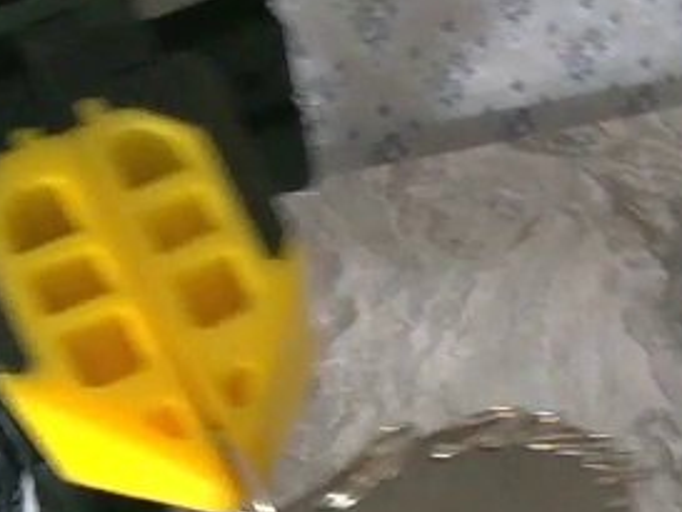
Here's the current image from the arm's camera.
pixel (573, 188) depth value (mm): 730
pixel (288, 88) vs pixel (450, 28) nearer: pixel (288, 88)
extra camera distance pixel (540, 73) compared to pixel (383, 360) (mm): 206
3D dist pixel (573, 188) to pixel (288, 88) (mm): 552
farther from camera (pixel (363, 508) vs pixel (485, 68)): pixel (485, 68)
